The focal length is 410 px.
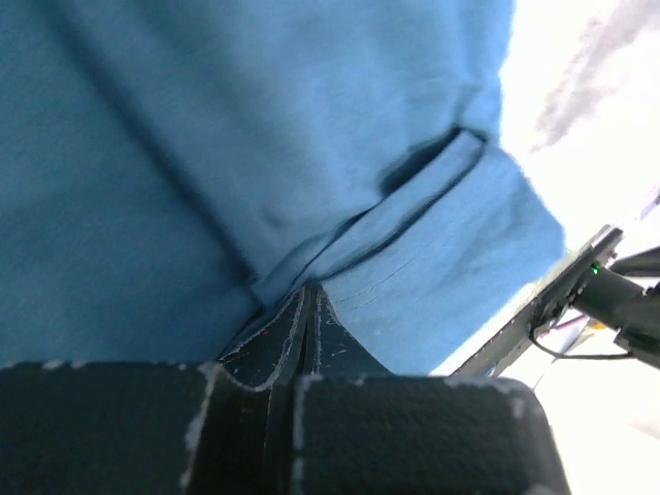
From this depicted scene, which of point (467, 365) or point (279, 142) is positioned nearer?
point (279, 142)

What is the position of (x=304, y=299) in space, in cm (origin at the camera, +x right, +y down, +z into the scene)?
(-0.8, 1.6, 12.8)

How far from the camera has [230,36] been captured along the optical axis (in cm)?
8.7

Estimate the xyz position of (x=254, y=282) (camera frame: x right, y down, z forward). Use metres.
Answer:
(-0.023, 0.010, 0.128)

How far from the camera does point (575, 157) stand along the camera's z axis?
0.288 metres

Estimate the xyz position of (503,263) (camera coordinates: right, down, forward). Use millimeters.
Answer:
(80, 6, 184)

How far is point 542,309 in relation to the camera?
452mm

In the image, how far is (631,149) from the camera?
1.247ft

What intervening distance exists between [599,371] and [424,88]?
3.400 feet

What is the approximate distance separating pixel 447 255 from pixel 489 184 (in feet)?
0.112

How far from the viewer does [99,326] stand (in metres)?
0.100

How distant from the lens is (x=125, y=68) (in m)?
0.078

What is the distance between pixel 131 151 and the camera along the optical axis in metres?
0.088

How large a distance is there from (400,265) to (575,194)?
10.05 inches

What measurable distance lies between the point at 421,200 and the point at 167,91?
0.102 meters

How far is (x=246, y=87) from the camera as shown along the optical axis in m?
0.096

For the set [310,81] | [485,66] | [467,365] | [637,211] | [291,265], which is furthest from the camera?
[637,211]

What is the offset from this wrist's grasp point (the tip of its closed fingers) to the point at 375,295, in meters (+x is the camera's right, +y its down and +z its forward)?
(0.025, 0.000, 0.011)

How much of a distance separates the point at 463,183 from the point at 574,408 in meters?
1.046

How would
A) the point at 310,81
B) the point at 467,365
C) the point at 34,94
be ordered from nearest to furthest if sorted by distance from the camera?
the point at 34,94 → the point at 310,81 → the point at 467,365

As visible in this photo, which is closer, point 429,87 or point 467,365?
point 429,87

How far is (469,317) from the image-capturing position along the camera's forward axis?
0.633 feet

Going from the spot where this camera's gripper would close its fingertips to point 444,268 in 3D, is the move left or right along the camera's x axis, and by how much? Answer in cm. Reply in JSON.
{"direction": "right", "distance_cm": 5.6}

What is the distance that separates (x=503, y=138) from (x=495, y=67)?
0.052 m

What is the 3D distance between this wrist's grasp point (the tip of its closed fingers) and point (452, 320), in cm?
7.7

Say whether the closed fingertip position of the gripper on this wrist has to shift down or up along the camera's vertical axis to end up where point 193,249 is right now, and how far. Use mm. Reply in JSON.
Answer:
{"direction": "up", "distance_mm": 18}

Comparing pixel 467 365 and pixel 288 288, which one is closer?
pixel 288 288
